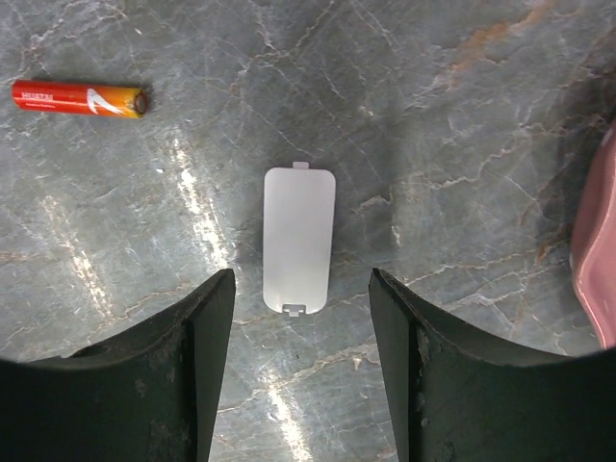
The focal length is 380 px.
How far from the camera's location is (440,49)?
13.0 centimetres

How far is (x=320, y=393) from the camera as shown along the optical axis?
0.188 meters

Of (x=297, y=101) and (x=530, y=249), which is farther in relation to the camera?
(x=530, y=249)

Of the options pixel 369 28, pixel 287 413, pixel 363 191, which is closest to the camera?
pixel 369 28

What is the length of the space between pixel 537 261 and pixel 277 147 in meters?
0.119

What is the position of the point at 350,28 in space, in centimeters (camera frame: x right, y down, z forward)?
(1.5, -6.9, 12.8)

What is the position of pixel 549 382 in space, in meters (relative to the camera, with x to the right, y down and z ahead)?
(0.030, 0.018, 0.045)

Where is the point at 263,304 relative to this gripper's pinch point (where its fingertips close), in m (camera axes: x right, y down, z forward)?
(-0.017, 0.015, 0.020)

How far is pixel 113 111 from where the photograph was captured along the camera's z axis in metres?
0.130

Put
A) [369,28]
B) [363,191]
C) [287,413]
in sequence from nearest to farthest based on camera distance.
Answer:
[369,28] → [363,191] → [287,413]

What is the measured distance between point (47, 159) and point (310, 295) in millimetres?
118

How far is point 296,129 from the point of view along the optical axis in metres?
0.140

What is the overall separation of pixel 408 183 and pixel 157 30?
10.6 cm

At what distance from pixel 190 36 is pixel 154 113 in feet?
0.099

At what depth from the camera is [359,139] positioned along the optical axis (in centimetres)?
14.1

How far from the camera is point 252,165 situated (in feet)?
0.478

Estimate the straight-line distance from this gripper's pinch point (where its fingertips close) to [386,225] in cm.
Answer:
4.1

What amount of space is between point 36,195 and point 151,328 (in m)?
0.104

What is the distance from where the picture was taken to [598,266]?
13.7 cm

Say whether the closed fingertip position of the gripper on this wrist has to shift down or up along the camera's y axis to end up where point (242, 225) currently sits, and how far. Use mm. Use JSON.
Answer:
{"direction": "up", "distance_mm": 21}

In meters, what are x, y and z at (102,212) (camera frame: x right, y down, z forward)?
(-0.084, -0.008, 0.154)

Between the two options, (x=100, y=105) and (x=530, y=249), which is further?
(x=530, y=249)

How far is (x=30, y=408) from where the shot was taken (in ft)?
0.142

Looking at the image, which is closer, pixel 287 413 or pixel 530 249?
pixel 530 249

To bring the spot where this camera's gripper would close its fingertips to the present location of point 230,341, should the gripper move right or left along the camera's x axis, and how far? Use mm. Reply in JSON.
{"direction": "left", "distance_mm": 33}

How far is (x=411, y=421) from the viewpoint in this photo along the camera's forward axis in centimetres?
9.4

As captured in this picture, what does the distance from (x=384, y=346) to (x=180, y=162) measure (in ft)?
0.331
